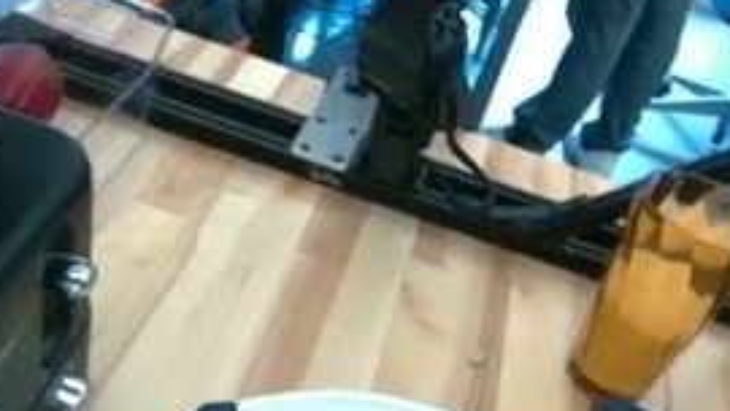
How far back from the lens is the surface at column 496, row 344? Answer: It's about 660 mm away.
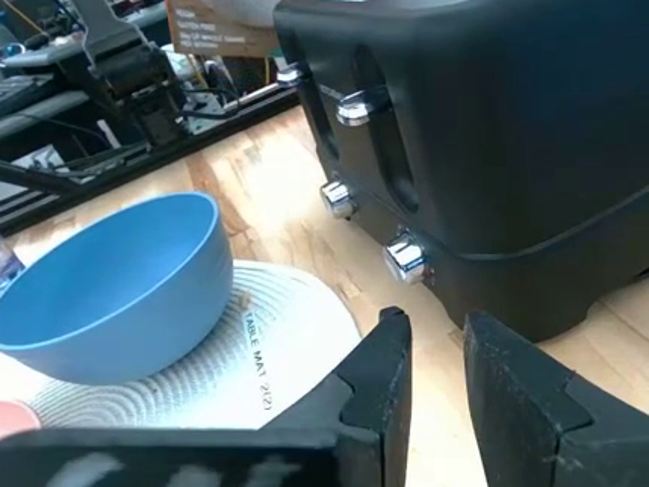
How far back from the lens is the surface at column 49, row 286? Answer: It's about 365 mm away.
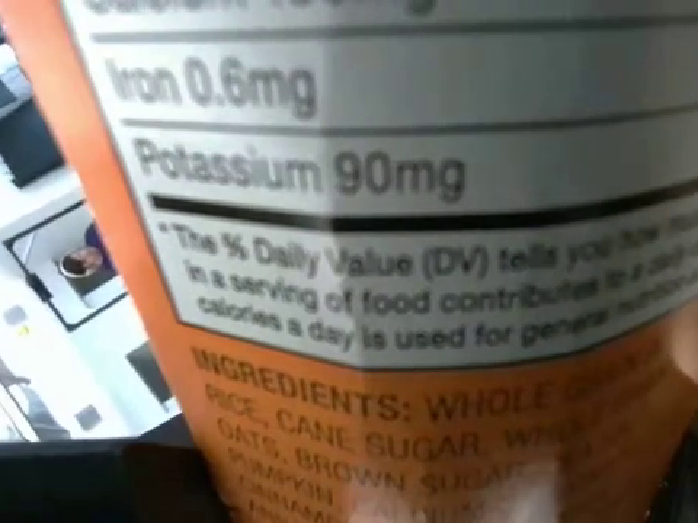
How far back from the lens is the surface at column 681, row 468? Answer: It's about 54 mm away.
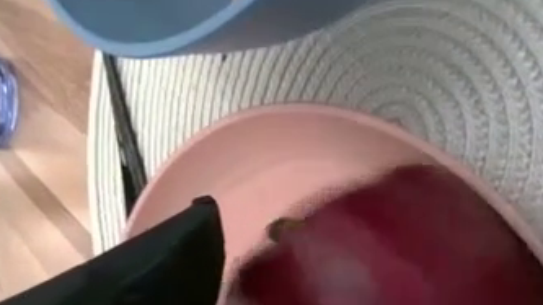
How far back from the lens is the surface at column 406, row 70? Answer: It's about 156 mm away.
